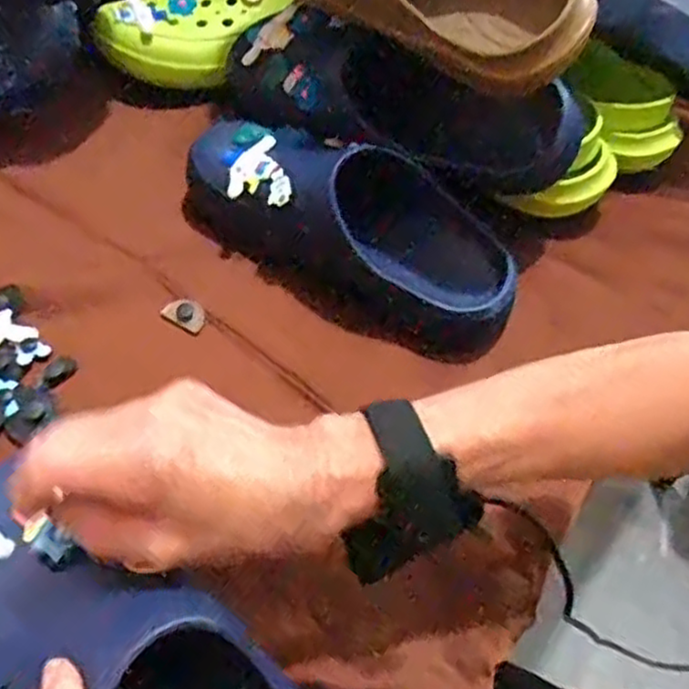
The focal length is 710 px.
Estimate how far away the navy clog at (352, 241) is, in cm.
51.0
